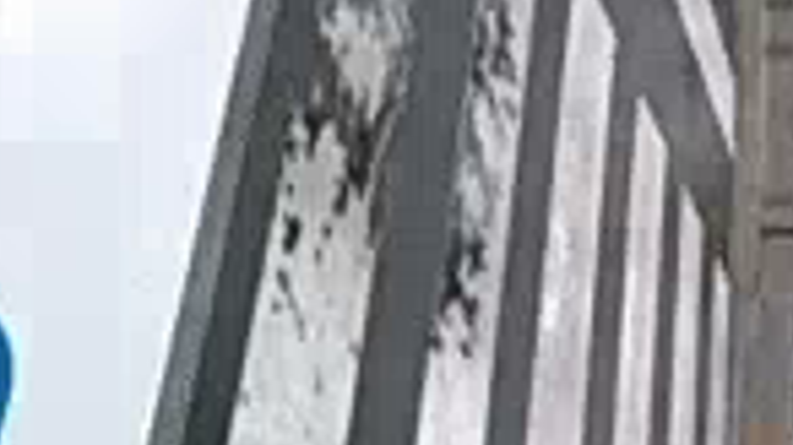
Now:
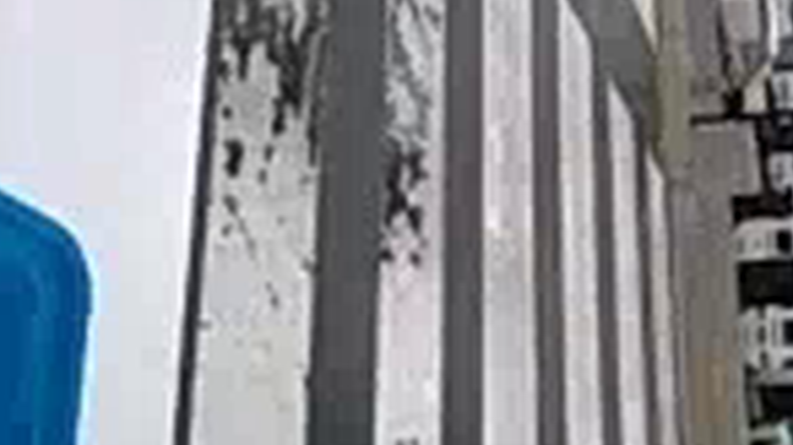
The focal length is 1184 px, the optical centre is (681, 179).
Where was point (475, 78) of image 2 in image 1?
[546, 173]
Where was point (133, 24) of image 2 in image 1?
[143, 98]
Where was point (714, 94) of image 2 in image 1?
[789, 208]
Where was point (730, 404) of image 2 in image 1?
out of view
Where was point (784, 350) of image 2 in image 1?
out of view
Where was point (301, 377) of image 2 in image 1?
out of view
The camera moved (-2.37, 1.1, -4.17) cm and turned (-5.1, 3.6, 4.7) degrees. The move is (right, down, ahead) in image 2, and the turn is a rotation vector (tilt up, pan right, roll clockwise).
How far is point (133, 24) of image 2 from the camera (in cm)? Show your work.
In image 1: (143, 98)
Lens distortion: small
With the camera's turn undone = (143, 98) rotated by (5.1, -3.6, -4.7) degrees = (36, 37)
Shift in x = 36 − 133 = -97 px
Pixels from centre = 36 − 681 = -645 px
Depth = (focal length × move right − pixels from centre × move ahead) ÷ shift = (1184 × (-2.37) − (-645) × (-4.17)) ÷ (-97) = (-2806.08 − 2689.65) ÷ (-97) = -5495.73 ÷ (-97) = 56.7 cm
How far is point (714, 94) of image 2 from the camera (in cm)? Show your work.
In image 1: (789, 208)
Lens distortion: small
With the camera's turn undone = (789, 208) rotated by (5.1, -3.6, -4.7) degrees = (712, 97)
Shift in y = 97 − 94 = 3 px, too small to triangulate
Estimated depth ≈ 785.7 cm
